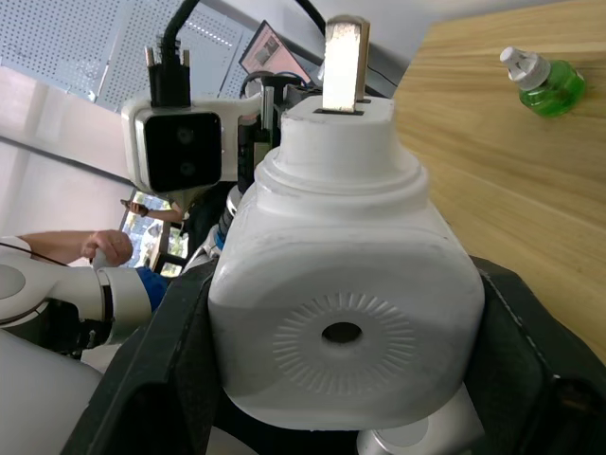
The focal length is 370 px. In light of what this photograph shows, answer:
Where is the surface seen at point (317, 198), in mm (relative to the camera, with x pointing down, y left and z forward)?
(-5, -3, 70)

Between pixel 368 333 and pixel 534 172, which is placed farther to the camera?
pixel 534 172

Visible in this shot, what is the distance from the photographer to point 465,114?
43.8cm

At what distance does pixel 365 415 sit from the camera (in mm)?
86

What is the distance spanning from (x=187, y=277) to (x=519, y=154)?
14.25 inches

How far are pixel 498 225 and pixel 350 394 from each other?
1.040 ft

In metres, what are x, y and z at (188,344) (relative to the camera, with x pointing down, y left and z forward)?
(0.021, 0.020, 0.065)

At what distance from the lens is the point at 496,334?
7.1 centimetres

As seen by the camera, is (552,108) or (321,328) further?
(552,108)

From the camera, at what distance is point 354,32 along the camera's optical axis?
7.3 centimetres

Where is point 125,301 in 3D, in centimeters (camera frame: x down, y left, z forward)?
(6.7, 15.5, 32.6)

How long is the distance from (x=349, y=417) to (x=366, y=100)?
75mm

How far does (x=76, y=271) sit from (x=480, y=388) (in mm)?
346

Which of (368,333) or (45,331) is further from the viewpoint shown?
(45,331)

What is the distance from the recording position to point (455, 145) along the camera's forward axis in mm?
435

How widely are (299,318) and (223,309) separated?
0.59 inches

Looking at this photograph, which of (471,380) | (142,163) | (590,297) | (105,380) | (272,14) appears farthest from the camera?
(272,14)

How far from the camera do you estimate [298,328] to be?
0.245ft

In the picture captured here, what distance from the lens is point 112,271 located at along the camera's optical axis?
0.344 metres

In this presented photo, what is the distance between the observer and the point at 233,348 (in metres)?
0.077

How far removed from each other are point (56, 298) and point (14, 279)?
0.107 ft

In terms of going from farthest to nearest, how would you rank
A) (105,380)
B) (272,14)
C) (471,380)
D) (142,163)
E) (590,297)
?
1. (272,14)
2. (590,297)
3. (142,163)
4. (471,380)
5. (105,380)

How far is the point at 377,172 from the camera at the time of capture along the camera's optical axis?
7.1 cm
